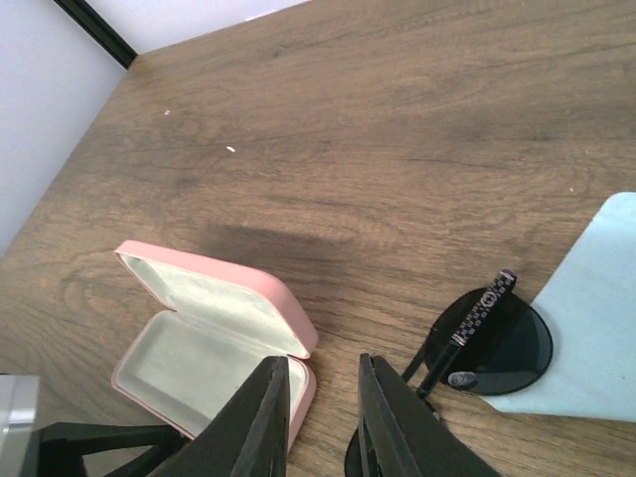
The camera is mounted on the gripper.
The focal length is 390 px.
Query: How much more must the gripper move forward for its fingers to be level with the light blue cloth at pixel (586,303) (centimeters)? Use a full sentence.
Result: Only counting the approach direction, the light blue cloth at pixel (586,303) is forward of the fingertip plane by 9cm.
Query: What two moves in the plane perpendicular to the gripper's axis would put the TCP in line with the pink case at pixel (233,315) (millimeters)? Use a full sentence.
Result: The sideways and vertical offset from the gripper's axis to the pink case at pixel (233,315) is 60mm to the left and 88mm down.
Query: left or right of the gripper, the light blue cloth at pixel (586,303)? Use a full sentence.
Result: To center on the light blue cloth at pixel (586,303), the arm must translate right.
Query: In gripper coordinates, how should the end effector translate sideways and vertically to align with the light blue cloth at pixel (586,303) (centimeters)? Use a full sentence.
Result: In the gripper frame, pointing the fingers straight at the light blue cloth at pixel (586,303) calls for a shift of 13cm to the right and 4cm down.
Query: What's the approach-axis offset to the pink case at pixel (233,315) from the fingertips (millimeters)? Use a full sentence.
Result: The along-axis distance from the fingertips to the pink case at pixel (233,315) works out to 145mm.
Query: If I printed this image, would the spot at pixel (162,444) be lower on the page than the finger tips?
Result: Yes.
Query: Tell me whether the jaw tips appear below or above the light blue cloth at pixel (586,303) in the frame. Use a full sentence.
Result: In the frame, the jaw tips are below the light blue cloth at pixel (586,303).
